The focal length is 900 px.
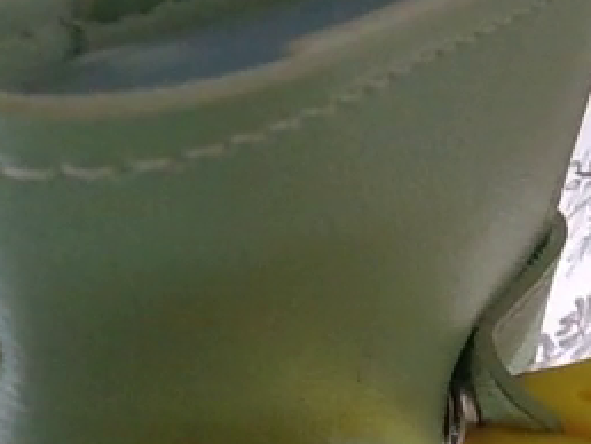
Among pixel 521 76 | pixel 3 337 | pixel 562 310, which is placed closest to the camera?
pixel 3 337

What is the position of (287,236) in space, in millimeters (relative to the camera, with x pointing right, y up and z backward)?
(-1, -1, -61)

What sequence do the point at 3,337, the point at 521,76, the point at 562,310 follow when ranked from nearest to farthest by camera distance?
the point at 3,337 < the point at 521,76 < the point at 562,310

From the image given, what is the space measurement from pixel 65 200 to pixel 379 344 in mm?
39

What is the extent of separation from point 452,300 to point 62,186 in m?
0.050

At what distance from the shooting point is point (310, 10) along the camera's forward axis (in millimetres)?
74

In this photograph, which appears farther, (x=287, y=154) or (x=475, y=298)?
(x=475, y=298)

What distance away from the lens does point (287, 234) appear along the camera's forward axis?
2.39 inches

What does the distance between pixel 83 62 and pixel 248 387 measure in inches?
1.05

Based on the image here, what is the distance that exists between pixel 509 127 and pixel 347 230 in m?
0.024

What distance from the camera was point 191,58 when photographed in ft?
0.208

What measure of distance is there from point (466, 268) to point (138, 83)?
0.042 m

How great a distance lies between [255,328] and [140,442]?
11 mm

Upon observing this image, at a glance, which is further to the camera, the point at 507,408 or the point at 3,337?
the point at 507,408

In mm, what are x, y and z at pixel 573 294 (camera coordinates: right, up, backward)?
(62, -16, -198)

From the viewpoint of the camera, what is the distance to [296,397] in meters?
0.073

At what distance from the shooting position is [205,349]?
0.201 feet

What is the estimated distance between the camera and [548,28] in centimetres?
8.0

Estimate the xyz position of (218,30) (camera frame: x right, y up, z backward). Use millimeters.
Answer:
(-6, 14, -68)

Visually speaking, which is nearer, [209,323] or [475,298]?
[209,323]

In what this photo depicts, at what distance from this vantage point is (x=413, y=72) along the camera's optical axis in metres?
0.063

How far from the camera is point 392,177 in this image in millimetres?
67

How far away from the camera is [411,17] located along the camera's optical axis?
0.061 metres
